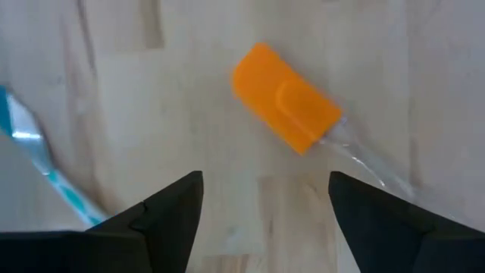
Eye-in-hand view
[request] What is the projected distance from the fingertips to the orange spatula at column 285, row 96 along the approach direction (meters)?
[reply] 0.033 meters
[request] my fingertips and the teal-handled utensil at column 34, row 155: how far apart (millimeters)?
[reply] 147 millimeters
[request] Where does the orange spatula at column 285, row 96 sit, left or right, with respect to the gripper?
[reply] right
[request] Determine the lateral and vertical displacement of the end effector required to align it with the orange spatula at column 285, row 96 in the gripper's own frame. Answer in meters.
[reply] right 0.011 meters, up 0.032 meters
